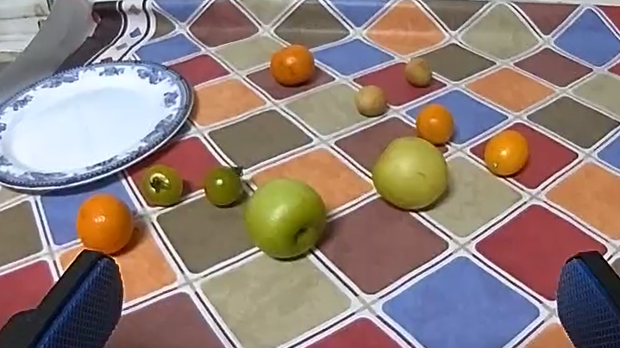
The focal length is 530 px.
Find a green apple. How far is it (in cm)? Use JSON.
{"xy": [286, 216], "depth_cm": 30.7}
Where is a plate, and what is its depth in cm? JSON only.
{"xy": [84, 122], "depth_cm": 46.3}
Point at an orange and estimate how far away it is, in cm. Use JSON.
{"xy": [104, 224], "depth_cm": 31.1}
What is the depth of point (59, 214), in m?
0.357
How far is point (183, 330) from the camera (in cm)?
27.4
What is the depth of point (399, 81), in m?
0.522
